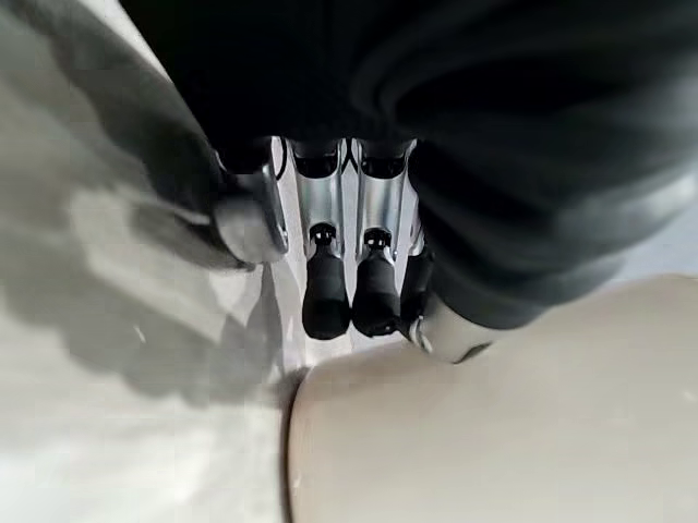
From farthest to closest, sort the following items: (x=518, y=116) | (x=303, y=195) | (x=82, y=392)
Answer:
(x=303, y=195) → (x=82, y=392) → (x=518, y=116)

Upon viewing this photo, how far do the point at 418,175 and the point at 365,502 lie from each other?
0.140m

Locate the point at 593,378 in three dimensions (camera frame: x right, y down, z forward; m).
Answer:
(0.102, 0.042, 0.148)

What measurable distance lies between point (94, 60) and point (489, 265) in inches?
4.66

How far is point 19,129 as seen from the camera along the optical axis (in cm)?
6.9

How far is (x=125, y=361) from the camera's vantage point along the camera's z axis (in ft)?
0.281

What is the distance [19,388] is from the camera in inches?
2.39

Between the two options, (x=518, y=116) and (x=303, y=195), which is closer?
(x=518, y=116)

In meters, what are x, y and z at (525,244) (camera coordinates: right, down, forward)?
(0.030, -0.007, 0.061)

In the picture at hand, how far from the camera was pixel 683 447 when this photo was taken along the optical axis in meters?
0.127

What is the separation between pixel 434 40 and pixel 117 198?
9.0 centimetres

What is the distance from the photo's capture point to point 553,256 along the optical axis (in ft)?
0.203

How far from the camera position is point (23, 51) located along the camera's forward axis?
0.073 metres

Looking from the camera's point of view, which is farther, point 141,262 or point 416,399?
point 416,399

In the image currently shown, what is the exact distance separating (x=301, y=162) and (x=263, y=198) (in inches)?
0.73

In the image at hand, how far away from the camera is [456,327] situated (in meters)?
0.099

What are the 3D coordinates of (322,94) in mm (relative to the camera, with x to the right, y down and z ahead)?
(-7, -37, 66)

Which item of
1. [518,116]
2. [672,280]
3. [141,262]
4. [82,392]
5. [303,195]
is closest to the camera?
[518,116]

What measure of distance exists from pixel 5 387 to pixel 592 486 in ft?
0.583

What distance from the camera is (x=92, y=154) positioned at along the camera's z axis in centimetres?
8.8

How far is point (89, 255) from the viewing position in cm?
8.1

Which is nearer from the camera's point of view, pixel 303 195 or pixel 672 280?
pixel 303 195

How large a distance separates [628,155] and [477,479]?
0.137 m
